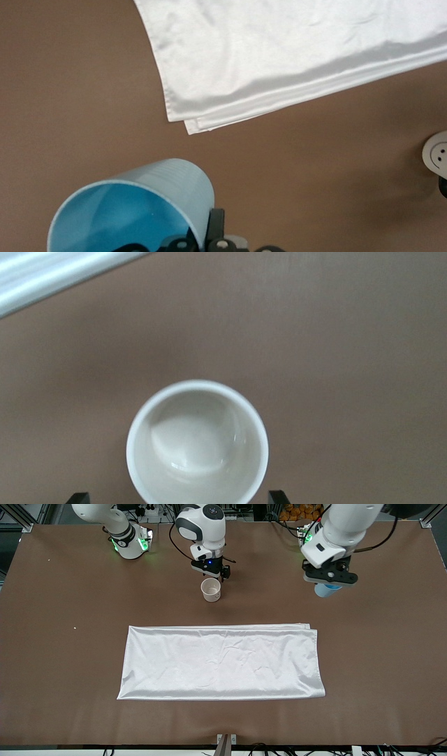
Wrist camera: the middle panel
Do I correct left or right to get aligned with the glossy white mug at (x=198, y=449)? Right, that's it.
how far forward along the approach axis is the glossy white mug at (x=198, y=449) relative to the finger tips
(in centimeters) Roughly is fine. Approximately 12 centimeters.
